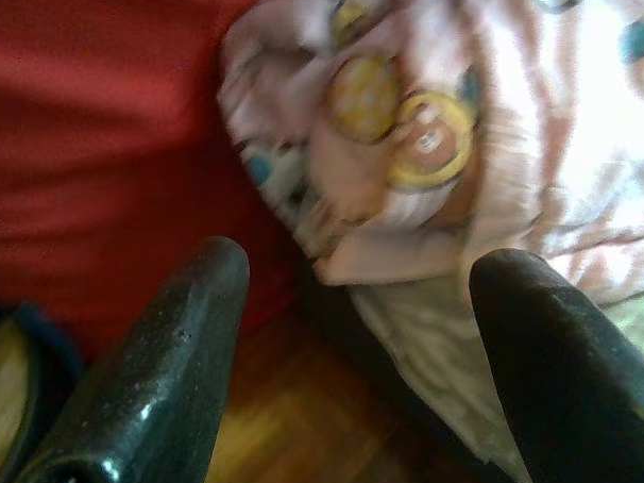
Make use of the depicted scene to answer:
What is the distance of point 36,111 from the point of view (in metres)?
0.286

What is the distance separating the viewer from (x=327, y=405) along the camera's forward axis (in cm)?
73.9

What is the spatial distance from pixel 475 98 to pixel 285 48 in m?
0.175

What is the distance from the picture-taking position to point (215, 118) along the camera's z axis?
0.424m

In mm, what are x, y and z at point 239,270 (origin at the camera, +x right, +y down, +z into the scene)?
(-18, 7, 96)

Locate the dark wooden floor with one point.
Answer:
(307, 447)

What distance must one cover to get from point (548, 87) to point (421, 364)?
11.76 inches

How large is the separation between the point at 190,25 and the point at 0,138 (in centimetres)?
15.8

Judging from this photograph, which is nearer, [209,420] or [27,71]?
[209,420]

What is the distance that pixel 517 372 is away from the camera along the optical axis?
0.266 feet

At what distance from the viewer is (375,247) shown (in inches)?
14.21

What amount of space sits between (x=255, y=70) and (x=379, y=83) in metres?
0.126

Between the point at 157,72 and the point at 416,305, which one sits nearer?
the point at 157,72

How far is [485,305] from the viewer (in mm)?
96

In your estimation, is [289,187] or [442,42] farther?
[289,187]

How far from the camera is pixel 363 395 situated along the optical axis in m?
0.749

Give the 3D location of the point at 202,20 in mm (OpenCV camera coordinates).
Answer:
(-95, -176, 344)

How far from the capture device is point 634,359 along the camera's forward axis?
6.0 centimetres
